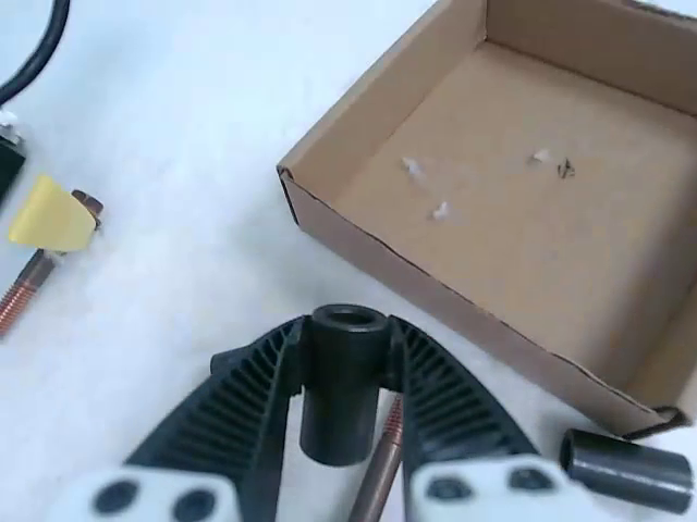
Nearer to camera: the black sleeve located at (340,390), or the cardboard box located at (456,301)?
The black sleeve
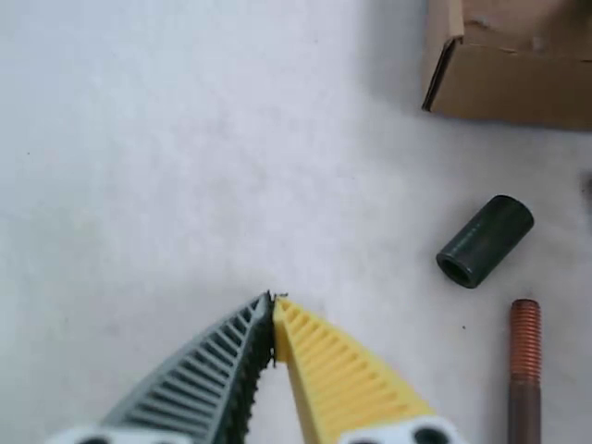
Nearer to camera: the surface at (331,115), or the bolt located at (524,362)?
The bolt located at (524,362)
